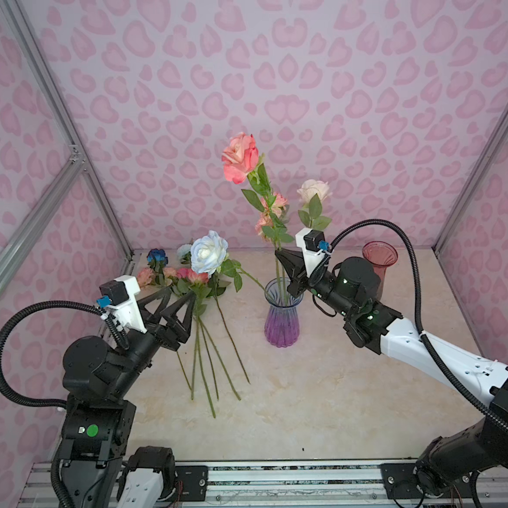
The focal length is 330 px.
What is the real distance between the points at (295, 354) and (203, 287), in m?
0.37
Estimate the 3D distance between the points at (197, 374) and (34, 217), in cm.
56.3
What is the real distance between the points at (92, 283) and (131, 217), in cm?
27.0
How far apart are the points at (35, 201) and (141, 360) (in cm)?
56.3
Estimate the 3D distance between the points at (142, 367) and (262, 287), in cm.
35.9
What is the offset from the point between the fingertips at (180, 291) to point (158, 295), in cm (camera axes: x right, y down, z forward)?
-4.2, 0.7, 0.0
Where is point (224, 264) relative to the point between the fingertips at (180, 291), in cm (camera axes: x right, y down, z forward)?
7.5, -5.1, 4.5
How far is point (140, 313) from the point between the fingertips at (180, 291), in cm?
10.4
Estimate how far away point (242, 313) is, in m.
1.06
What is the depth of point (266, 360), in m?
0.95
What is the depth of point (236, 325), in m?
1.03
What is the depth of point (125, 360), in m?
0.50
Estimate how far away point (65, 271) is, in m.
0.92
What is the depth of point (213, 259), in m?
0.62
